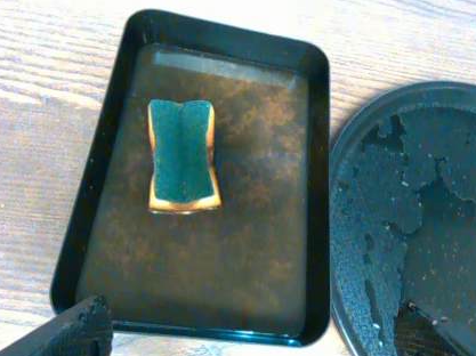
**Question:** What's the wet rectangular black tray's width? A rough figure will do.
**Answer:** About 19 centimeters.

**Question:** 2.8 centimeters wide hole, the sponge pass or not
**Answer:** Nope.

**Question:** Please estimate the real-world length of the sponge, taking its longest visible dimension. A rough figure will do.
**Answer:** About 9 centimeters.

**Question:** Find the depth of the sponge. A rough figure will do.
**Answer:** About 28 centimeters.

